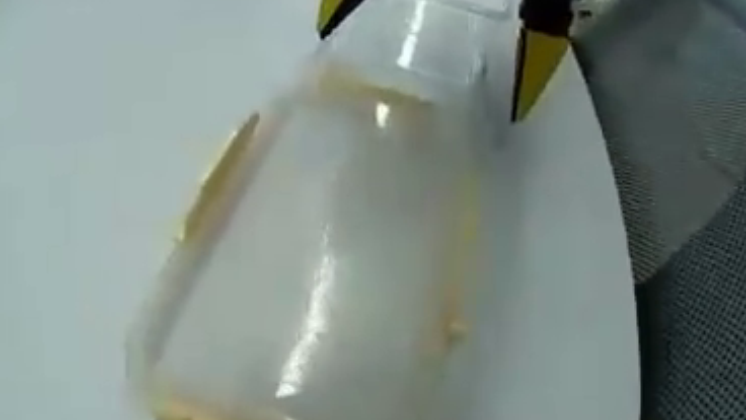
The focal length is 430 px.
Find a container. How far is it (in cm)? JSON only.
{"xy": [296, 333], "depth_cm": 15.7}
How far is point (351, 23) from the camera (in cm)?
27.7
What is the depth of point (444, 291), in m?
0.171
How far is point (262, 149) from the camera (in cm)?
20.2
